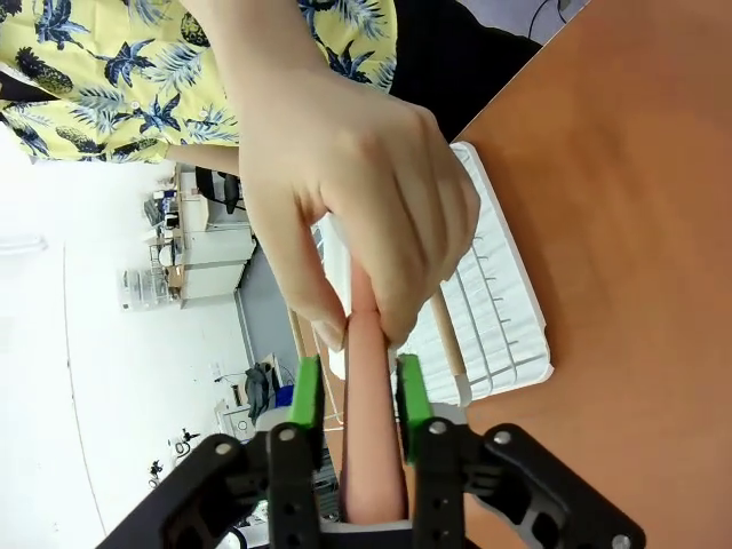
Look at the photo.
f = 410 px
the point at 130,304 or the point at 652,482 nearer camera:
the point at 652,482
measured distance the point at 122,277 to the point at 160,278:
0.52 m
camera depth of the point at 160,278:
5.00 m
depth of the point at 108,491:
3.98 m
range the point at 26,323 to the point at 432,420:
5.89 m
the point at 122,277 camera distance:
4.77 m
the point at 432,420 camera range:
0.12 m
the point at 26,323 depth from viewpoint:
4.01 m
